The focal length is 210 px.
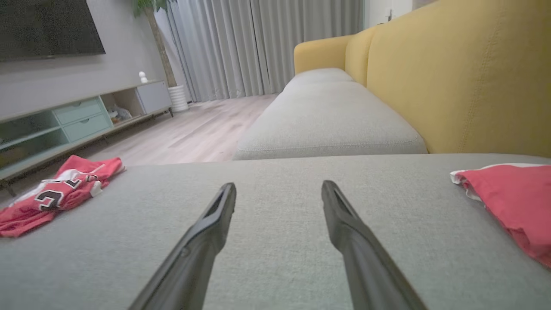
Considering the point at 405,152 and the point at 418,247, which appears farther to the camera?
the point at 405,152

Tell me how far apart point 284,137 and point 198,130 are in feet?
5.973

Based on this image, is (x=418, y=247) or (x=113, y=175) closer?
(x=418, y=247)

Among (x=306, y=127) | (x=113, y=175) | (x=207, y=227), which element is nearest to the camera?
(x=207, y=227)

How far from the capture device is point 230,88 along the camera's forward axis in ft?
12.465

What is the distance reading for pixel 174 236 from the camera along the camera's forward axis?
10.52 inches

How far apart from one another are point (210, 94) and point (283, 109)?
3.438m

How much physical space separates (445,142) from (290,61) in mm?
3400

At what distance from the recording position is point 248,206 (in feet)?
0.975

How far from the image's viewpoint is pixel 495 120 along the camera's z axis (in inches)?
16.77

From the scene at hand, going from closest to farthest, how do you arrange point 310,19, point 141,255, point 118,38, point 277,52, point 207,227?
1. point 207,227
2. point 141,255
3. point 118,38
4. point 310,19
5. point 277,52

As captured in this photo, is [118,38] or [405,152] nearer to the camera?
[405,152]

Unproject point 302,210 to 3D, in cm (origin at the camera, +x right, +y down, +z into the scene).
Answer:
(3.5, 4.9, 27.5)

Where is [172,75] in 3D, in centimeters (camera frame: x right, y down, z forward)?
(-155.7, -146.5, 317.5)

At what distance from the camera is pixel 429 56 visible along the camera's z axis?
1.881 ft

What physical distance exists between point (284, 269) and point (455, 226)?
0.189 metres

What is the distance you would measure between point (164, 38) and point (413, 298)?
13.737 feet

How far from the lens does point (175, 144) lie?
1.913m

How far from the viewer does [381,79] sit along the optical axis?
1.044m

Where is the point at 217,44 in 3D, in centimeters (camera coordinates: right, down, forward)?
(-97.6, -213.2, 349.0)

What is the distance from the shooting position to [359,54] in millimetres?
1563

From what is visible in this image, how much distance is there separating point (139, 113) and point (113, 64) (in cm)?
66.0

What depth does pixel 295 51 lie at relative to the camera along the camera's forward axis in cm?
261.3
